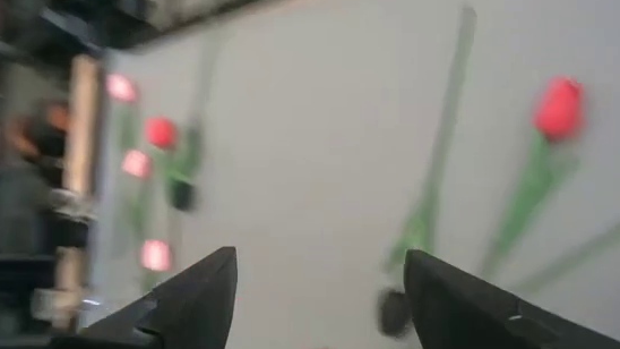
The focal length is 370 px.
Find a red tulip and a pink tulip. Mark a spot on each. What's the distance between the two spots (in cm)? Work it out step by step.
Red tulip: pixel (557, 120), depth ≈ 30.0 cm
Pink tulip: pixel (155, 250), depth ≈ 59.4 cm
Gap in the image plane ≈ 46.3 cm
Depth gap = 59.4 - 30.0 = 29.4 cm
Total distance = sqrt(gap in the image plane^2 + depth gap^2) = sqrt(46.3^2 + 29.4^2) = 54.8 cm
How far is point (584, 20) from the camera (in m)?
0.30
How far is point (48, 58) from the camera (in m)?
2.06
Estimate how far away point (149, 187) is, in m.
0.64
